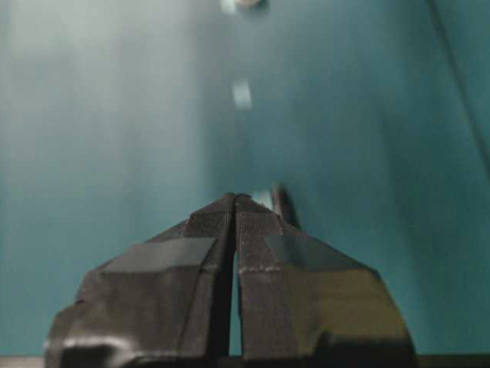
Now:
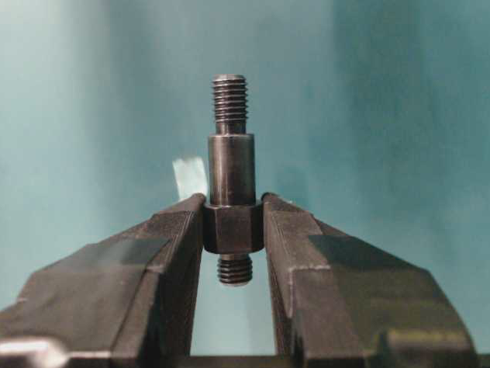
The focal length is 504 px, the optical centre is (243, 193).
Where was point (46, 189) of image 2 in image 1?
[176, 205]
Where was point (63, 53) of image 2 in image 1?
[192, 133]
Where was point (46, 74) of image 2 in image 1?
[182, 143]
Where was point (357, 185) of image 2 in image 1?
[356, 204]
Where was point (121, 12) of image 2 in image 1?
[226, 112]
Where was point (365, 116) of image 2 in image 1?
[359, 167]
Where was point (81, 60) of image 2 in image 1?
[202, 136]
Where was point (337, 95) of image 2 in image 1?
[343, 156]
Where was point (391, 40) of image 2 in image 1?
[371, 128]
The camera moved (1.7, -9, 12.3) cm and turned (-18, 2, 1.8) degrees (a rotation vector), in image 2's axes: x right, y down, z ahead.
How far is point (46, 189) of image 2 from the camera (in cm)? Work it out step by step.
Same point in image 1: (176, 205)
Lens distortion: small
With the camera's turn undone = (176, 205) rotated by (18, -2, -1.8) degrees = (152, 45)
Parallax in y = 45 - 189 = -144 px
Pixels from centre = 45 - 193 = -148 px
Depth = (focal length * move down - pixels from centre * move ahead) / parallax = (504 * (-9) - (-148) * 12.3) / (-144) = (-4536 - (-1820.4)) / (-144) = -2715.6 / (-144) = 18.9 cm
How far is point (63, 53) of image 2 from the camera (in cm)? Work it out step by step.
Same point in image 1: (192, 133)
Lens distortion: small
With the camera's turn undone = (192, 133) rotated by (18, -2, -1.8) degrees = (164, -38)
Parallax in x = 164 - 63 = 101 px
Pixels from centre = 164 - 243 = -79 px
Depth = (focal length * move right - pixels from centre * move ahead) / parallax = (504 * 1.7 - (-79) * 12.3) / 101 = (856.8 - (-971.7)) / 101 = 1828.5 / 101 = 18.1 cm
